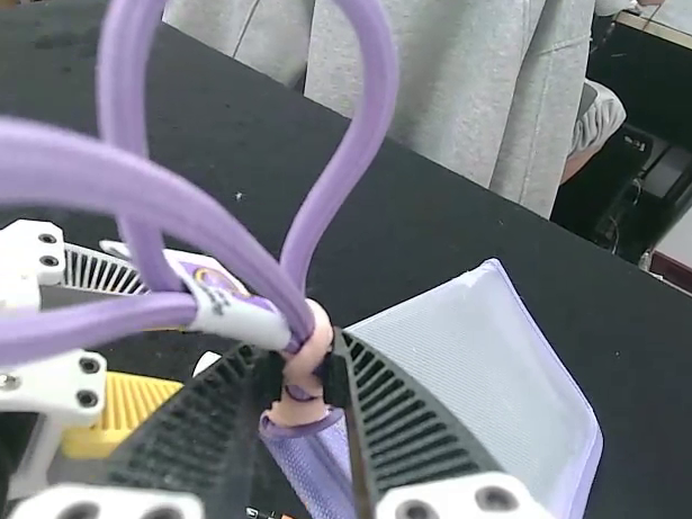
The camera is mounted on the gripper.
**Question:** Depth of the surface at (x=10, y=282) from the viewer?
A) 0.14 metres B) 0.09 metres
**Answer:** A) 0.14 metres

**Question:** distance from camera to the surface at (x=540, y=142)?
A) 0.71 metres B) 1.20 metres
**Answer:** A) 0.71 metres

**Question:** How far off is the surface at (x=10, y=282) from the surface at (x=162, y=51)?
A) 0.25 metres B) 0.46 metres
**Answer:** B) 0.46 metres

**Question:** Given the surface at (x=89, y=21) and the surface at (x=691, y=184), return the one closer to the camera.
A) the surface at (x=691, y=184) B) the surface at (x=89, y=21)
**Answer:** B) the surface at (x=89, y=21)

